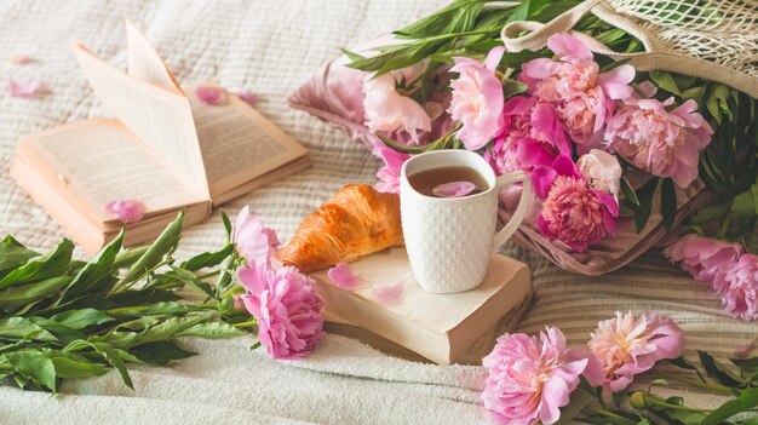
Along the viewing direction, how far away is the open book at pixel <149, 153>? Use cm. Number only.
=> 144.9
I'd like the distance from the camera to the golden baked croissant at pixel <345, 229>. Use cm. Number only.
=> 121.1
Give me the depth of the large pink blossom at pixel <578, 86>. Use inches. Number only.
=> 46.4
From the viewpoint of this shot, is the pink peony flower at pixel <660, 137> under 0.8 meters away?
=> nope
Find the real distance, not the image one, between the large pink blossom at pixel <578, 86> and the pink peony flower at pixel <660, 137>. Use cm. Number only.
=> 7.4
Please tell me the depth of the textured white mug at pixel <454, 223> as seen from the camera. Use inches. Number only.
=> 44.8
